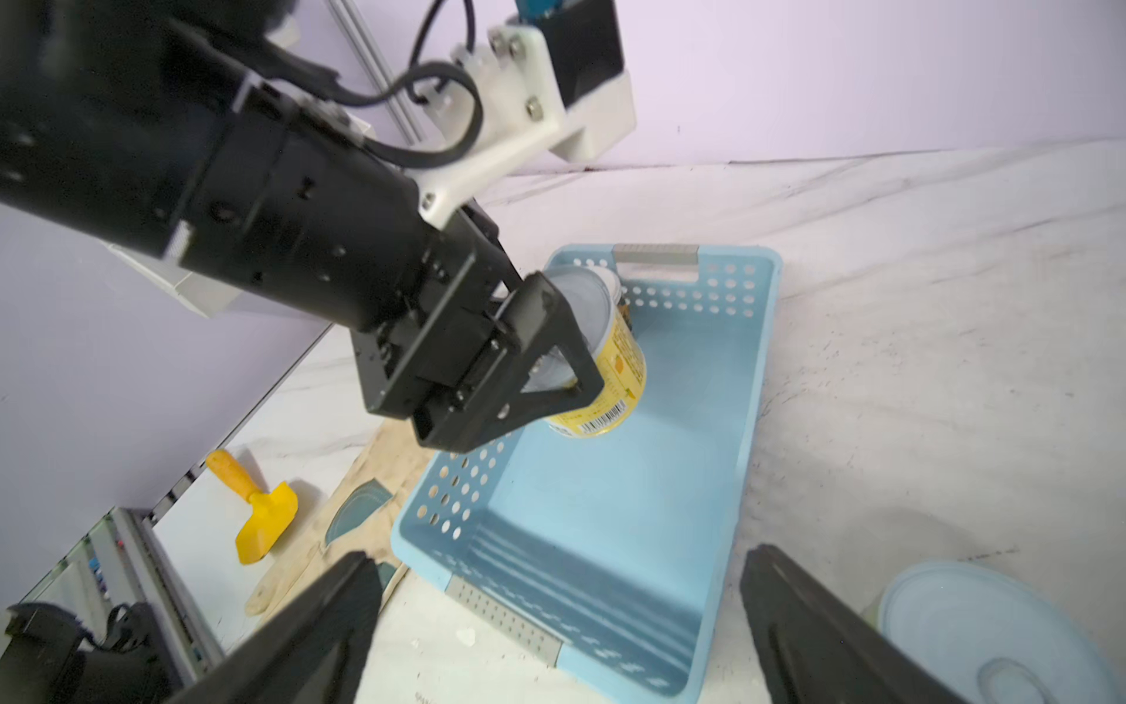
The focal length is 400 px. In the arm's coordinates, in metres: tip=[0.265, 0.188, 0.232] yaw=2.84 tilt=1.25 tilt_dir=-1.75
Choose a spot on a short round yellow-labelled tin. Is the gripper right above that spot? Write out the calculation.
Short round yellow-labelled tin: at (609, 365)
Spot straight below the gripper: (676, 681)
Gap right in the image: about 0.008 m (measured parallel to the ground, though from here the point appears left of the landing spot)
Gap up in the image: about 0.103 m
Image right, in the arm's axes = (cos(yaw), sin(yaw)) = (cos(2.84), sin(2.84)) = (-0.955, 0.297)
Image up, in the arm's axes = (-sin(yaw), cos(yaw)) = (-0.297, -0.955)
Move = gap right * image right + gap up * image up = 0.008 * (-0.955, 0.297) + 0.103 * (-0.297, -0.955) = (-0.038, -0.096) m
Target = tip + move = (0.265, 0.188) + (-0.038, -0.096) = (0.227, 0.092) m
Length of the move = sqrt((-0.038)^2 + (-0.096)^2) = 0.103 m
Lined up (within 0.02 m)? 0.103 >= 0.02, so no
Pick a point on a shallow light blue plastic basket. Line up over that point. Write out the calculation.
Shallow light blue plastic basket: at (609, 525)
Spot straight below the gripper: (676, 681)
Gap right in the image: about -0.032 m
Gap up in the image: about 0.090 m
Image right, in the arm's axes = (cos(yaw), sin(yaw)) = (cos(2.84), sin(2.84)) = (-0.955, 0.297)
Image up, in the arm's axes = (-sin(yaw), cos(yaw)) = (-0.297, -0.955)
Move = gap right * image right + gap up * image up = -0.032 * (-0.955, 0.297) + 0.090 * (-0.297, -0.955) = (0.004, -0.095) m
Target = tip + move = (0.265, 0.188) + (0.004, -0.095) = (0.269, 0.093) m
Length of the move = sqrt(0.004^2 + (-0.095)^2) = 0.095 m
Lined up to begin with (within 0.02 m)? 0.095 >= 0.02, so no
